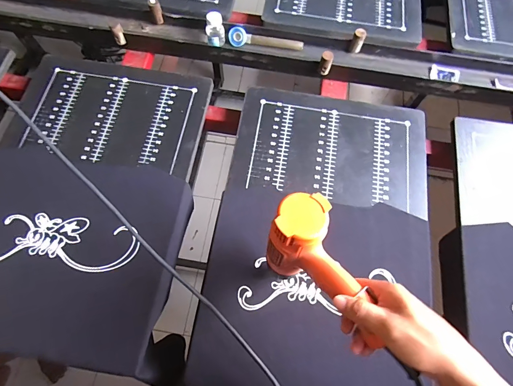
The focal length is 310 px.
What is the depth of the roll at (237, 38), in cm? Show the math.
Edges: (237, 26), (237, 47)
Actual size ≈ 5.0 cm
Apparent size = 47 − 26 = 21 px
Depth = focal length × actual size / apparent size = 310 × 5.0 / 21 = 73.8 cm
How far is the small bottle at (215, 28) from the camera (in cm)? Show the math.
Edges: (211, 11), (218, 46)
Actual size ≈ 8.3 cm
Apparent size = √((218 − 211)² + (46 − 11)²) = 36 px
Depth = focal length × actual size / apparent size = 310 × 8.3 / 36 = 71.5 cm
